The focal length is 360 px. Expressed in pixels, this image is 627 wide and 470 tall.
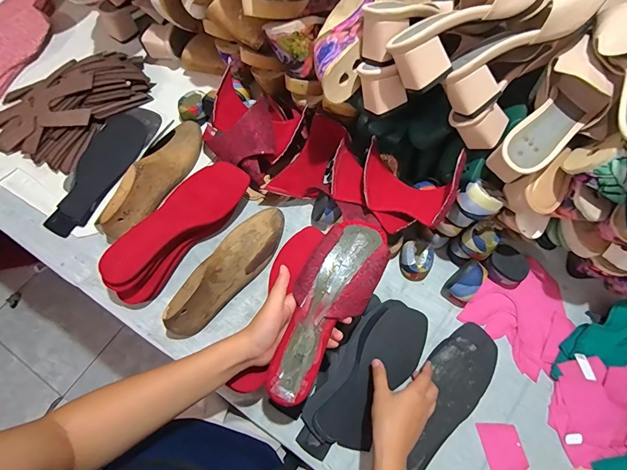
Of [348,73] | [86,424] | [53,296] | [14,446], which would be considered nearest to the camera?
[14,446]

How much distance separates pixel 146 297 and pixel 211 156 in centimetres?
27.9

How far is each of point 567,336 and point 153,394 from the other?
0.580m

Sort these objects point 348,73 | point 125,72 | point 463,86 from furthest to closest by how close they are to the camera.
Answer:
point 125,72 → point 348,73 → point 463,86

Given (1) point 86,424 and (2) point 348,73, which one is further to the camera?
(2) point 348,73

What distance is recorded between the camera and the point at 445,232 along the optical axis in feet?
1.823

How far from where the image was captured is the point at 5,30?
0.755m

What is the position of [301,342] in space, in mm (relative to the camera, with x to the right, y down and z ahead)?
(-13, 130, 435)

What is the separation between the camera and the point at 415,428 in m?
0.430

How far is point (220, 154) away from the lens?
625 millimetres

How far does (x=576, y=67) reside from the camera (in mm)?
419

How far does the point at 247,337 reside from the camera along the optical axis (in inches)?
16.35

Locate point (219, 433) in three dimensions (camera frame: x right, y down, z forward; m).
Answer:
(-0.116, 0.247, 0.450)

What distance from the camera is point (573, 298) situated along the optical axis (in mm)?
567

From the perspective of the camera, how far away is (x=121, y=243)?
1.726 ft

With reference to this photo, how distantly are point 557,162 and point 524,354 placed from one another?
28.7 cm

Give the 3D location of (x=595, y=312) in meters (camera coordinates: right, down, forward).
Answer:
(0.447, 0.122, 0.555)

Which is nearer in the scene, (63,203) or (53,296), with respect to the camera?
(63,203)

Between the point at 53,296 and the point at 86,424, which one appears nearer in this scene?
the point at 86,424

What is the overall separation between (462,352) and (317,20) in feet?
1.798

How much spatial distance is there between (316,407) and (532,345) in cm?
34.0

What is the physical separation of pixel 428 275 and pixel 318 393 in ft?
0.832

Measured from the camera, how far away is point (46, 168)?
25.79 inches
